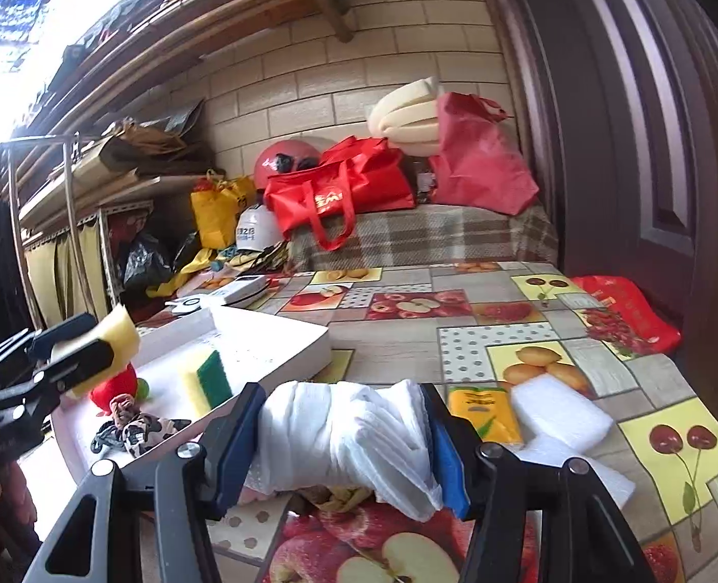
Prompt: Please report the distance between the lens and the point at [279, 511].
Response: 16.8 cm

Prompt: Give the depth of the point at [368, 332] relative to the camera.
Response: 42.9 cm

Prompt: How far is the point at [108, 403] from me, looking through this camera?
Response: 24.6 cm

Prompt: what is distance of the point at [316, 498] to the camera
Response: 16.3 cm

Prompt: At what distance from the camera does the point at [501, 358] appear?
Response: 32.5 cm

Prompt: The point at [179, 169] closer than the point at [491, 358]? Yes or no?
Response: no

